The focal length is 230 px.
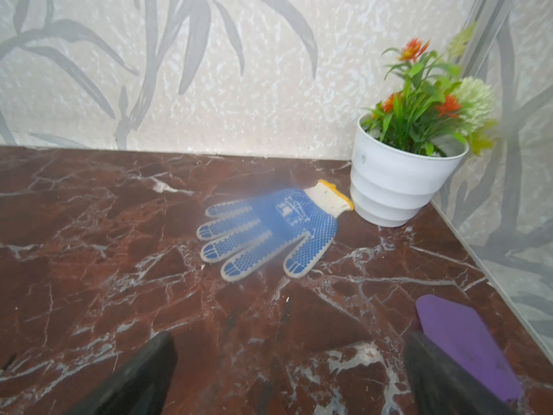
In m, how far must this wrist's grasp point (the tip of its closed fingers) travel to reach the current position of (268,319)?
0.144

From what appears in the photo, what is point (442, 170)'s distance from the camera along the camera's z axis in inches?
9.75

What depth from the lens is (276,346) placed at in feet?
0.693

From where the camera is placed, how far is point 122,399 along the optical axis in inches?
2.70

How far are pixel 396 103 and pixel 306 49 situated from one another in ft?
0.726

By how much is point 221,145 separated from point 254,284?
0.314m

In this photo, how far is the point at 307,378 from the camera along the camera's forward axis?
0.635ft

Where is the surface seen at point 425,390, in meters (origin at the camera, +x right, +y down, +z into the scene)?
(0.053, 0.060, 0.079)

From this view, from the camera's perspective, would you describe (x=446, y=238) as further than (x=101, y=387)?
Yes

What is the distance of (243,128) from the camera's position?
466mm

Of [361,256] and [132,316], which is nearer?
[132,316]

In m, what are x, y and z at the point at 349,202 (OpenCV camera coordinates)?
(0.112, -0.007, 0.346)

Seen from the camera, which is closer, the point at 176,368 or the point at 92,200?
the point at 176,368

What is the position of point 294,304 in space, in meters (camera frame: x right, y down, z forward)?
(0.019, 0.094, 0.240)

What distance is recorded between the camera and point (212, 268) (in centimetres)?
27.0

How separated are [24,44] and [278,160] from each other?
0.434 meters

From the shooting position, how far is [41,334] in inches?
8.50

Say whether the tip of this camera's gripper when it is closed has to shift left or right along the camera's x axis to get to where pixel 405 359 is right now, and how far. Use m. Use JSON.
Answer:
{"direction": "right", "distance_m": 0.047}

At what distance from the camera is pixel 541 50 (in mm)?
270

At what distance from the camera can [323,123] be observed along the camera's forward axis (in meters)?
0.462

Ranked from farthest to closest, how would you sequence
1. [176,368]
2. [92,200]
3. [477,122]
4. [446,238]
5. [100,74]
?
1. [100,74]
2. [92,200]
3. [446,238]
4. [477,122]
5. [176,368]

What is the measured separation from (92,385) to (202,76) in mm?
411

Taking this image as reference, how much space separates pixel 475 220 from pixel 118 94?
63.9 centimetres

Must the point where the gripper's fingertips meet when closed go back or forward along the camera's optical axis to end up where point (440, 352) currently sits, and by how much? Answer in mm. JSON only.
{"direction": "back", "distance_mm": 19}

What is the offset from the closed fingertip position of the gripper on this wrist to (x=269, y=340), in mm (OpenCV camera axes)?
(-12, 63, 120)

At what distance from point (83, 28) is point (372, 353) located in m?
0.571

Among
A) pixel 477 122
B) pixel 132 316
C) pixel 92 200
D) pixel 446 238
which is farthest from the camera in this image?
pixel 92 200
